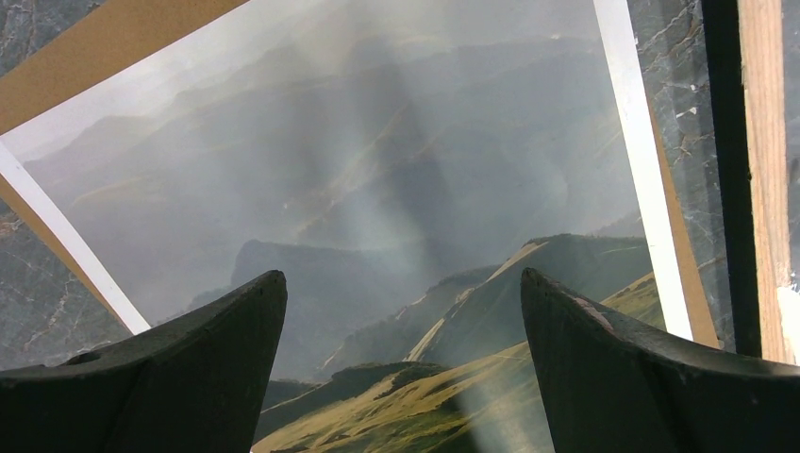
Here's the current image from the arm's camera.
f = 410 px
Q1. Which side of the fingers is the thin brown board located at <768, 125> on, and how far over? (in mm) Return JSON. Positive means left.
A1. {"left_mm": -167}

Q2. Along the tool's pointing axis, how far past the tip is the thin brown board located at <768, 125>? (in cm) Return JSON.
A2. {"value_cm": 7.1}

